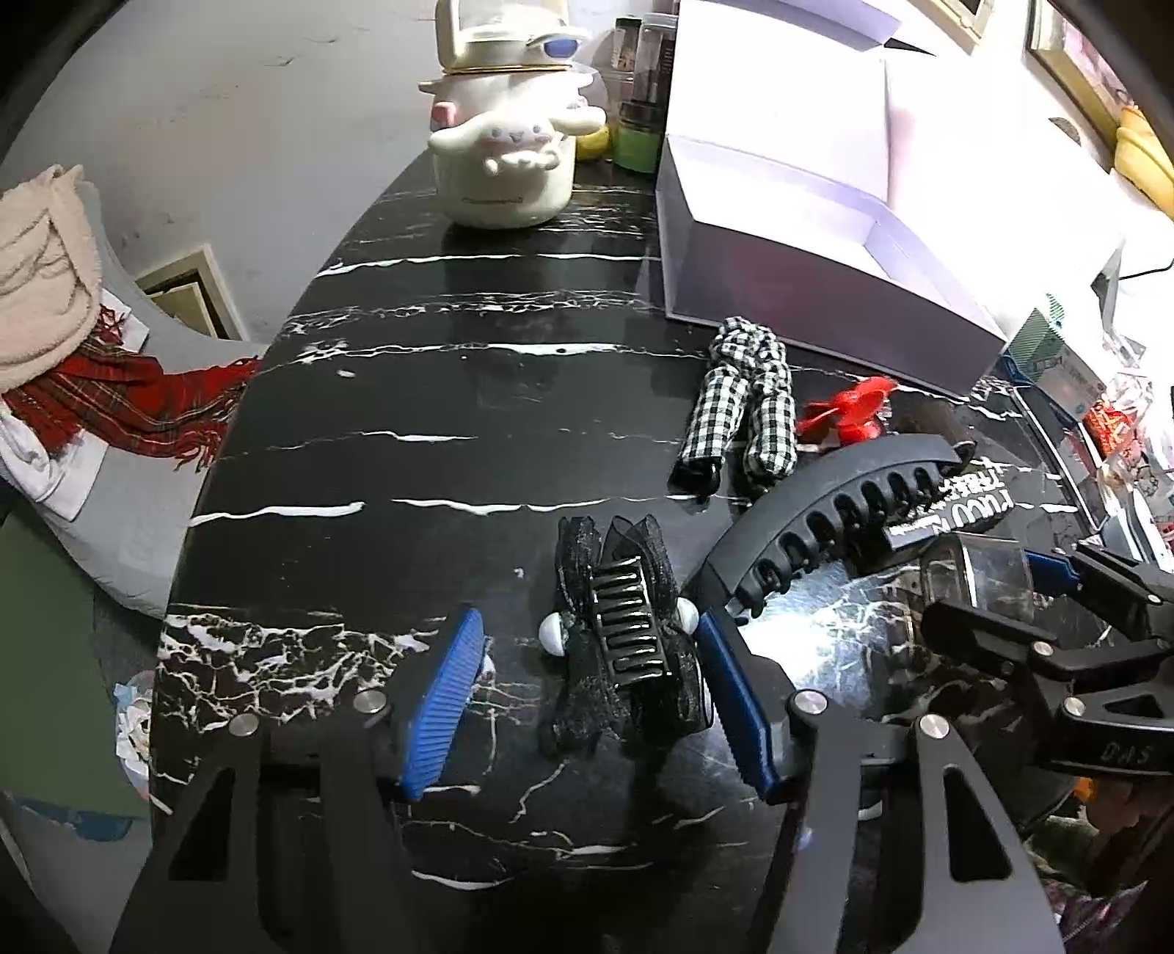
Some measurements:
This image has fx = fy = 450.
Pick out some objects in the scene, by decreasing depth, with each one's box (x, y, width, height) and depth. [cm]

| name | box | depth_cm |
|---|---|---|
| white cartoon ceramic pot | [420, 68, 185, 160] | 19.0 |
| checkered fabric hair tie | [672, 317, 125, 181] | 16.9 |
| red hair clip | [796, 376, 101, 70] | 16.4 |
| black claw hair clip | [540, 516, 172, 238] | 9.8 |

